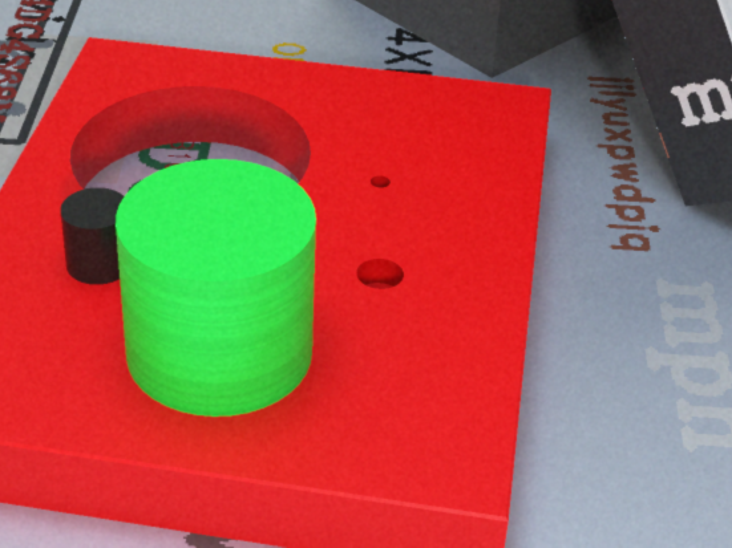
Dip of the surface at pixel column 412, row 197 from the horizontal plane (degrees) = 0 deg
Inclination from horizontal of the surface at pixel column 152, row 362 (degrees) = 90 deg
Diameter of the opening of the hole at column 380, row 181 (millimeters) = 4 mm
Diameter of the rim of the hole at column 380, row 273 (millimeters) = 9 mm
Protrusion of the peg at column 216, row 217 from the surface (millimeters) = 31 mm
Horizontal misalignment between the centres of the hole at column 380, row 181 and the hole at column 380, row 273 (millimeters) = 30 mm
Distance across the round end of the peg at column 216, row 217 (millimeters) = 34 mm
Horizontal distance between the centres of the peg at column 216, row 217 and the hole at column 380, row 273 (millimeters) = 38 mm
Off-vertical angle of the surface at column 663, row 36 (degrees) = 0 deg
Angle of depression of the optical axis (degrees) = 40 deg
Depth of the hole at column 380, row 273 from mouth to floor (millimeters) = 6 mm
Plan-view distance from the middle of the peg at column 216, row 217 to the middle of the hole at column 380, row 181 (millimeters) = 61 mm
